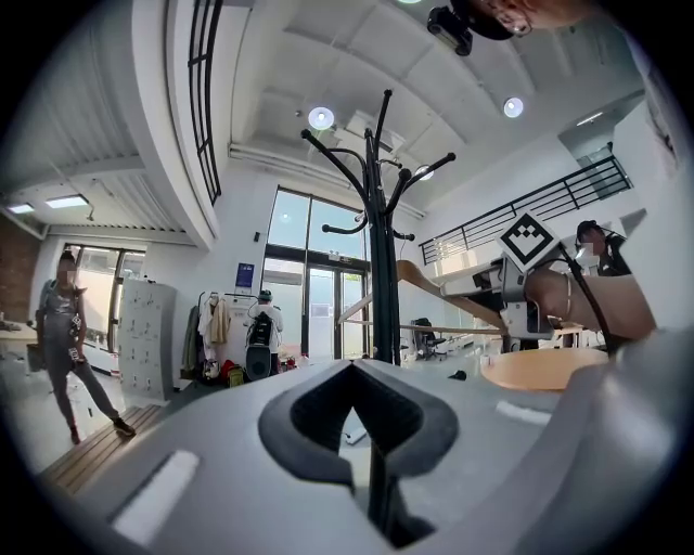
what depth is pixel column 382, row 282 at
29.1cm
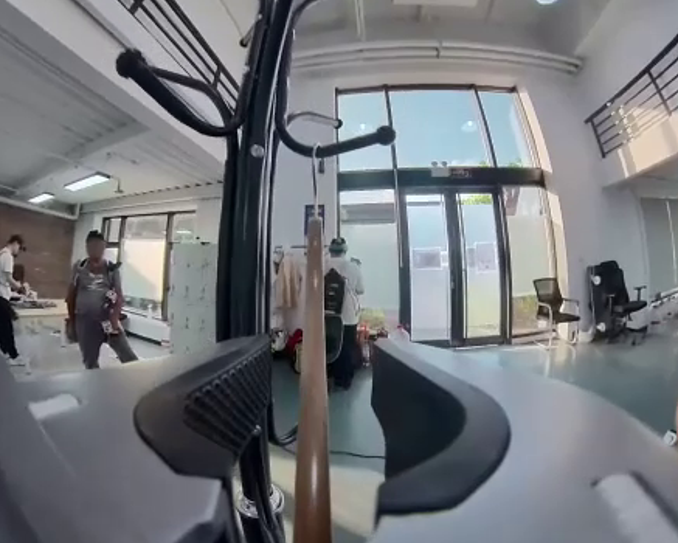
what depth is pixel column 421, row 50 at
238.8cm
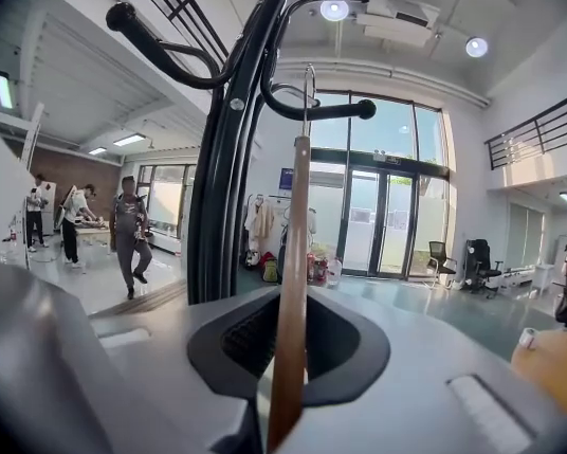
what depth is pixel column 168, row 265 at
290.2cm
